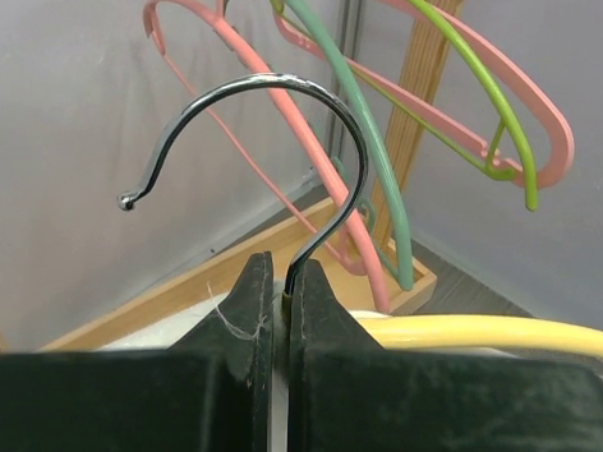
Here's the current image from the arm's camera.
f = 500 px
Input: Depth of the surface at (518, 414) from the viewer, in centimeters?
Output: I'd say 3.3 centimeters.
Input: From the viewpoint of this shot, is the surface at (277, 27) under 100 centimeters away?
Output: yes
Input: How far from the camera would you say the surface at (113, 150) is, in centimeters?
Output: I'd say 61.4 centimeters.
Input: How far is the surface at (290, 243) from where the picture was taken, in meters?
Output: The depth is 0.859 meters.
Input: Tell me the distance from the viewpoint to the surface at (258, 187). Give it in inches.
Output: Roughly 35.2 inches from the viewpoint.
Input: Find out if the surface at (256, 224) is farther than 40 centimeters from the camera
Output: yes
